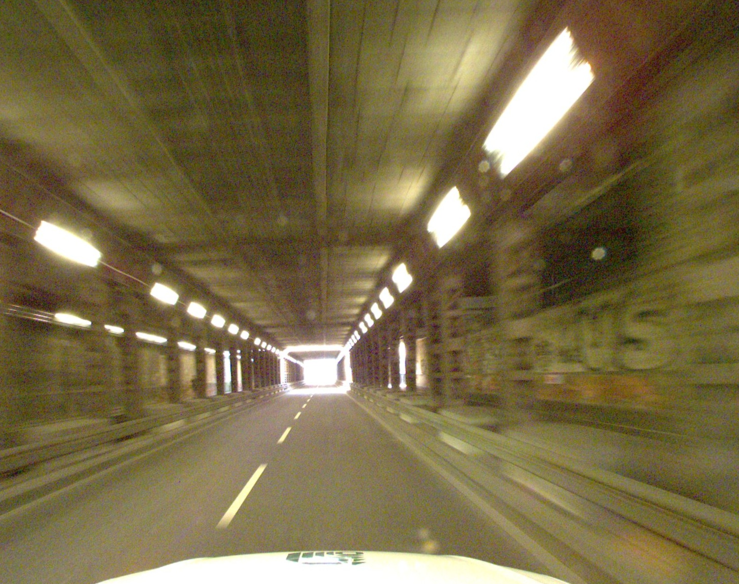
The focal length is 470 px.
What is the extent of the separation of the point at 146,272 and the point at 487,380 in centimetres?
1919

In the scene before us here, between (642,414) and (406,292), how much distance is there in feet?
23.2

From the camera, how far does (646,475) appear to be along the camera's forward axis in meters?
4.31

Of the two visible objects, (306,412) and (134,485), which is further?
(306,412)

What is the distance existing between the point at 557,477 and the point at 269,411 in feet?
58.4

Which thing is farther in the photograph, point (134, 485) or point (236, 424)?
point (236, 424)

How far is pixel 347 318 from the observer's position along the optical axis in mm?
27425

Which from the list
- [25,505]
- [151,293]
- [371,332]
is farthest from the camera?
[371,332]

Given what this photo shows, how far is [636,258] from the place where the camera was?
14.4 metres

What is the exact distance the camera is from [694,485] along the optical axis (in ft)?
11.5

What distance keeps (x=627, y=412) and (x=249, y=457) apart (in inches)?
385

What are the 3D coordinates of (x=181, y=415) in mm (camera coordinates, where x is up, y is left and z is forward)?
(-3664, 5751, 13504)

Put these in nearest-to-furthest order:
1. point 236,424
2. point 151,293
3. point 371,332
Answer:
point 151,293, point 236,424, point 371,332

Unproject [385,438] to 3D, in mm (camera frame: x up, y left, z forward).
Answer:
(-3468, -365, 11079)

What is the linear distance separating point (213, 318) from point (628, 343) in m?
14.9

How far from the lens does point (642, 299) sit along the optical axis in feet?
46.6

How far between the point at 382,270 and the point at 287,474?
9263mm

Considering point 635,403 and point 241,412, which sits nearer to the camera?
point 635,403

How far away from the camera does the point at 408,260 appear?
44.3ft

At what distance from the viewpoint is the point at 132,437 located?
10.9 meters

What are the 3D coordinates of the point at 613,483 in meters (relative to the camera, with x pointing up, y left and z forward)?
(-1.46, -1.86, 3.67)

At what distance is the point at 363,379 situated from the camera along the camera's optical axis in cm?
3397

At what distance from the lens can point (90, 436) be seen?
7.95 metres
